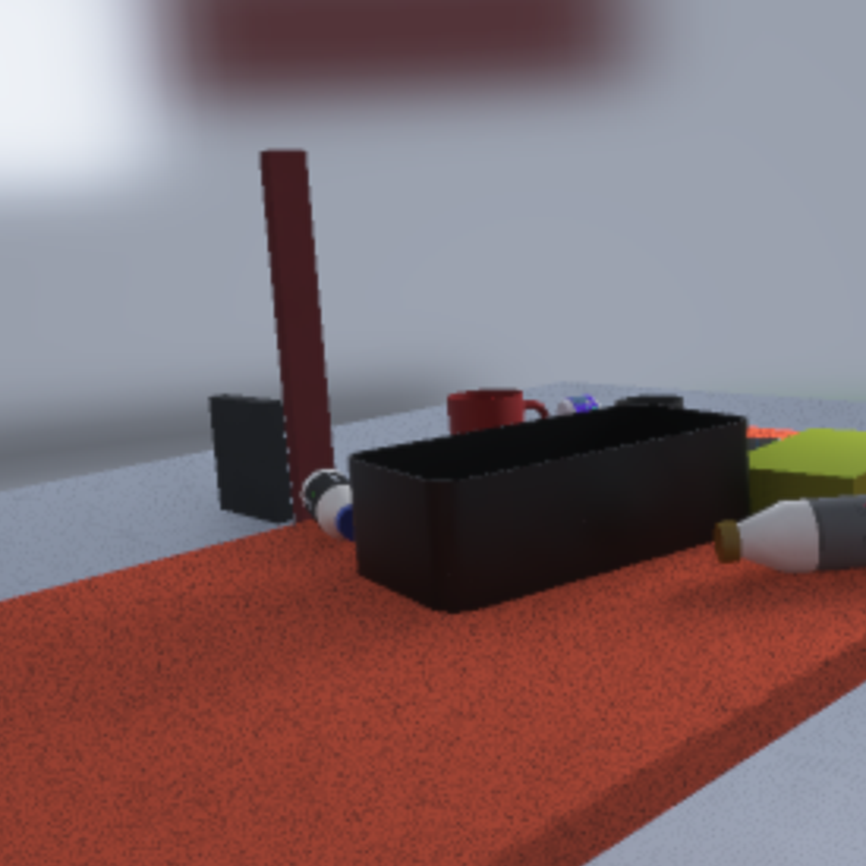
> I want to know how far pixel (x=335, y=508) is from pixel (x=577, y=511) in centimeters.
24.5
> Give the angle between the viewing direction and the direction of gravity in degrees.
80
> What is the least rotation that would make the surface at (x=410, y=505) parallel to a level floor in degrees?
90
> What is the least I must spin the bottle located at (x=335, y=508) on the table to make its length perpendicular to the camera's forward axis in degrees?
74
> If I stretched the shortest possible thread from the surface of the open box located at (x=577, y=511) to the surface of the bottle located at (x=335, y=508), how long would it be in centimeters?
3.8
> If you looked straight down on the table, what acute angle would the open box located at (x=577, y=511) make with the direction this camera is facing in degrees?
61
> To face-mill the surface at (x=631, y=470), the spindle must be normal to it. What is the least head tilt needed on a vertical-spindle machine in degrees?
90
